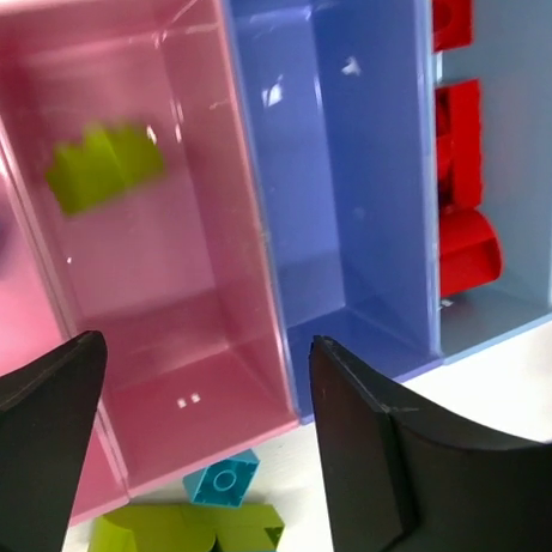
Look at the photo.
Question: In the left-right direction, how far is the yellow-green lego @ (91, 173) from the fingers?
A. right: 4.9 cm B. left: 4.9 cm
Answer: B. left: 4.9 cm

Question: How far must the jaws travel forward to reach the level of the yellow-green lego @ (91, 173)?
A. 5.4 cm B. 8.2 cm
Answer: B. 8.2 cm

